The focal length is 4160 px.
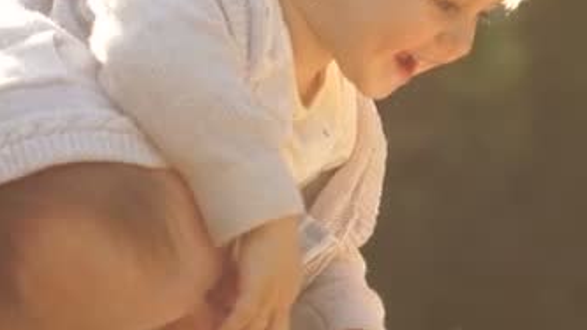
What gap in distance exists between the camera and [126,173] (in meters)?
5.04

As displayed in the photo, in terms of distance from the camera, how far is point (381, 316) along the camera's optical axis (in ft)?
20.4

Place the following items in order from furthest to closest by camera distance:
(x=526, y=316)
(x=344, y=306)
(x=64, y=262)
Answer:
(x=526, y=316)
(x=344, y=306)
(x=64, y=262)

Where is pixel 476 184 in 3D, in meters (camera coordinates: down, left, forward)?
(0.07, -0.63, 14.37)

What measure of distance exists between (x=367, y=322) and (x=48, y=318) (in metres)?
1.20

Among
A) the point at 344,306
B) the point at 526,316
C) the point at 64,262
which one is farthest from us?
the point at 526,316

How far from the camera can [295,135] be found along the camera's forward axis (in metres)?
6.00

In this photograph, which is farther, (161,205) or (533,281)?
(533,281)

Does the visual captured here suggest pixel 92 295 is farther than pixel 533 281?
No

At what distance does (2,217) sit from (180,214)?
0.29 meters

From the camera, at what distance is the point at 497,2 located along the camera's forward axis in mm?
6158

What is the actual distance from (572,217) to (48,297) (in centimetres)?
980

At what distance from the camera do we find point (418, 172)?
46.4 ft

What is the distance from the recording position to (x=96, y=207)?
497 centimetres

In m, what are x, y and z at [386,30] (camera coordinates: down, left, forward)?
(-0.19, -0.14, 6.01)

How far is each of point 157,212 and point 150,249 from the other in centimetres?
5

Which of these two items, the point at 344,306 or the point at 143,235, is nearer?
the point at 143,235

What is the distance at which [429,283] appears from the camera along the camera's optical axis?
564 inches

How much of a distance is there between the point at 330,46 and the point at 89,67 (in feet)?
2.87

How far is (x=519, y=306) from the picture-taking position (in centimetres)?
1465

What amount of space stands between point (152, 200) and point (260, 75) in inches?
23.4

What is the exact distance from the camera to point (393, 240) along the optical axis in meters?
14.1

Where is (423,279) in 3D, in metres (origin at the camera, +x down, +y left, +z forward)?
(0.39, -0.45, 14.29)
